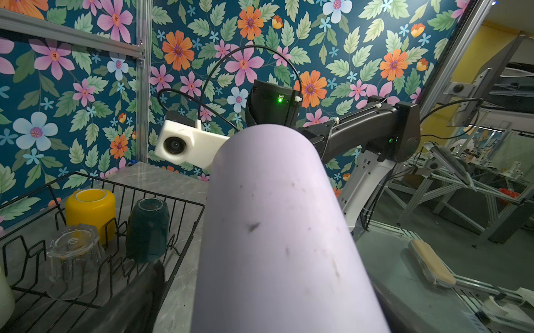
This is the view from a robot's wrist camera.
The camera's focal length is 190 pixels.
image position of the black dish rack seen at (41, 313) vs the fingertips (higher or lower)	lower
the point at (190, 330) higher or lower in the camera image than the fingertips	lower
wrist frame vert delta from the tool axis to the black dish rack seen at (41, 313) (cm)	23.8 down
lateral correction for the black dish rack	left
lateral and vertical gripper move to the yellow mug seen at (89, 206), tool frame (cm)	32.5 left, then 14.0 down
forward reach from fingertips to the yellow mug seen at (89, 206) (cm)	24.1
